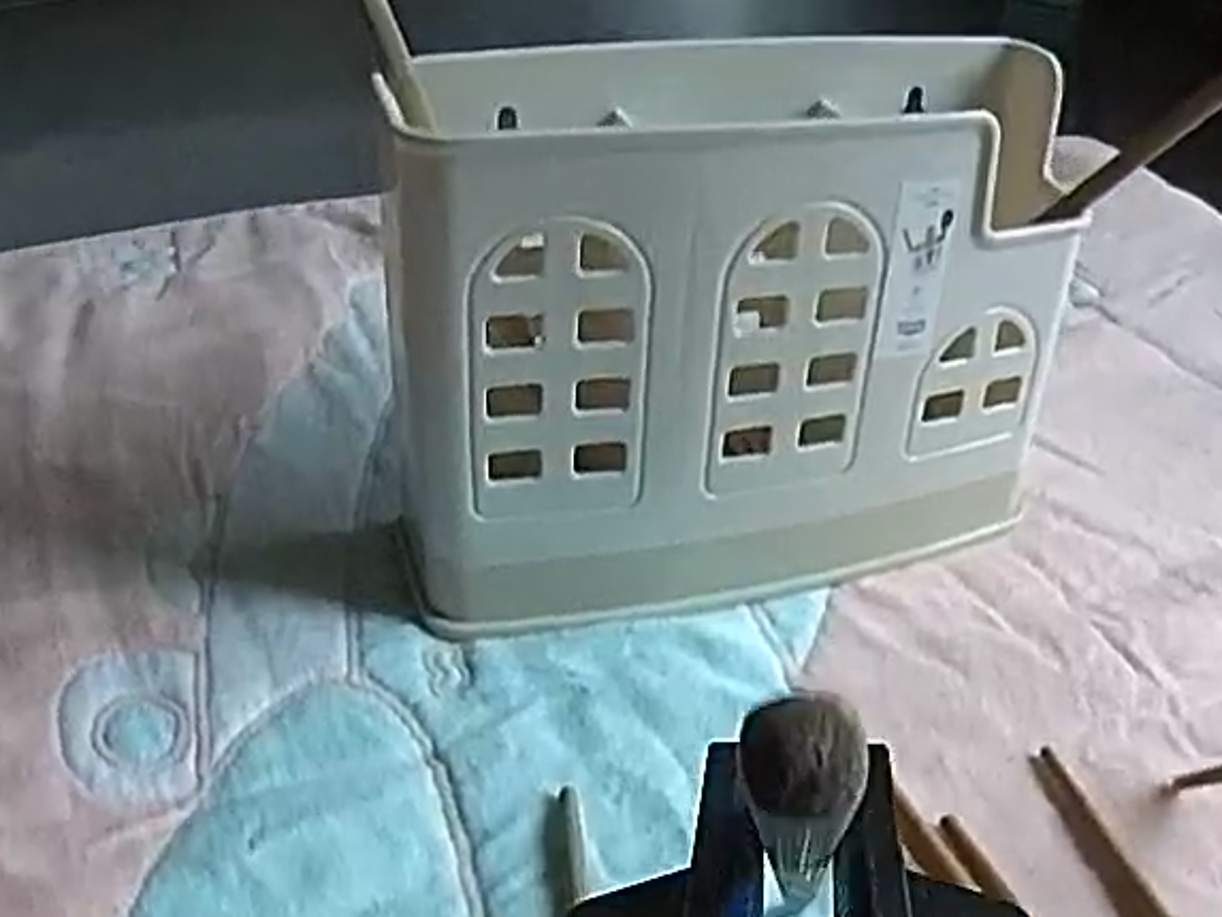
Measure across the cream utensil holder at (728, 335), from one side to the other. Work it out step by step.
Physical size ≈ 15.5 cm
Edges: (714, 43), (764, 590)
Size in the image = sqrt((764 - 714)^2 + (590 - 43)^2) = 549 px
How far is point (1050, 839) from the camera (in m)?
0.32
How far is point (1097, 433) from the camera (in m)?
0.48
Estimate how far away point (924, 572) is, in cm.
39.8
